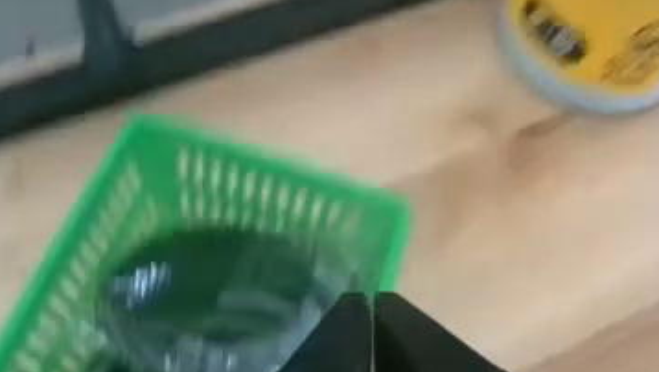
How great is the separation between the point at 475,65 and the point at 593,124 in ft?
0.226

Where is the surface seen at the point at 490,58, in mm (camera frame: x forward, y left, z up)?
(331, -88, 70)

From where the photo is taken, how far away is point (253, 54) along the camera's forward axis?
312 millimetres

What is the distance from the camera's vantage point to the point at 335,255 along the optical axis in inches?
8.76

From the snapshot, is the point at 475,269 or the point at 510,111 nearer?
the point at 475,269

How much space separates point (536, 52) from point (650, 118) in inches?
2.97

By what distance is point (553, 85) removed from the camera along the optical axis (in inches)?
12.25

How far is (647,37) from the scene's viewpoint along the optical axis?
27.0 centimetres

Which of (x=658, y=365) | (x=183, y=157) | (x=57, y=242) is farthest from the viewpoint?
(x=658, y=365)

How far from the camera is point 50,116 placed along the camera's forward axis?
0.276 m

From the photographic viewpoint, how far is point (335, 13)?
32.7 centimetres

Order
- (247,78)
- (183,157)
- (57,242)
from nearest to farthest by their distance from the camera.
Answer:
(57,242)
(183,157)
(247,78)

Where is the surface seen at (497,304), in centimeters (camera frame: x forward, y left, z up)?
(26.0, -7.4, -5.2)

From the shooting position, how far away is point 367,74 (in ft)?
1.034

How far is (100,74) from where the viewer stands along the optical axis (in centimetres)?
27.3

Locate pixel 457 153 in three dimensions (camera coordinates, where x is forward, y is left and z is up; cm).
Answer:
(29.7, -6.3, 1.6)

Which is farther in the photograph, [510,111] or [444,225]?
[510,111]

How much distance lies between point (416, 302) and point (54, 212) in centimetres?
16.2

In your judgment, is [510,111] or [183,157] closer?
[183,157]

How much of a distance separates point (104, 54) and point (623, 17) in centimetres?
23.2

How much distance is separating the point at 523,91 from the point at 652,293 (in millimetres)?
120

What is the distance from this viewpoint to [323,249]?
21.9 centimetres

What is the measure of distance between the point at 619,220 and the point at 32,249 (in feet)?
0.883
